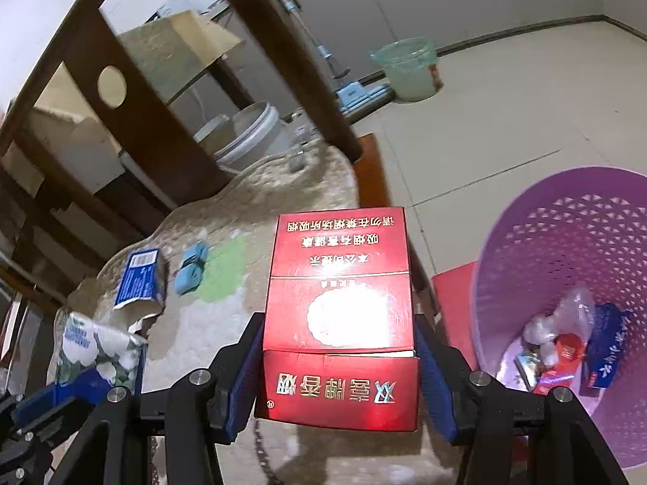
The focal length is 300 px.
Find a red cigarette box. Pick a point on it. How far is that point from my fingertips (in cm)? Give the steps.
Where the fingertips would meet: at (339, 324), depth ~ 12.9 cm
Red cigarette box: at (341, 363), depth ~ 9.4 cm
Ahead = object depth - fingertip depth = 9.4 - 12.9 = -3.5 cm
Right of the fingertips ~ 0.0 cm
Down from the fingertips ~ 0.4 cm
Distance = sqrt(ahead**2 + right**2 + down**2) = sqrt((-3.5)**2 + 0.0**2 + 0.4**2) = 3.5 cm
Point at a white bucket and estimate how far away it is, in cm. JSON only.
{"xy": [263, 135], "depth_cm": 84.2}
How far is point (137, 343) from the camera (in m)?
0.138
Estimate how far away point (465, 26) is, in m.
1.132
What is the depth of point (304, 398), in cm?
9.1
